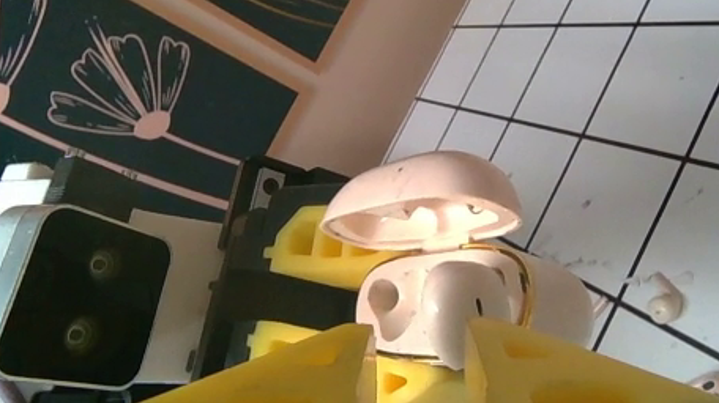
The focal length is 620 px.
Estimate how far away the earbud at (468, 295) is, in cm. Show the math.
Actual size ≈ 1.9 cm
Opposite edges: (428, 337), (494, 269)
Apparent size = √((494 − 428)² + (337 − 269)²) = 95 px
Depth = focal length × actual size ÷ apparent size = 620 × 1.9 ÷ 95 = 12.4 cm
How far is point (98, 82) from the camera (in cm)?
68.9
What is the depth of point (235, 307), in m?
0.18
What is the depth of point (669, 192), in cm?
39.4
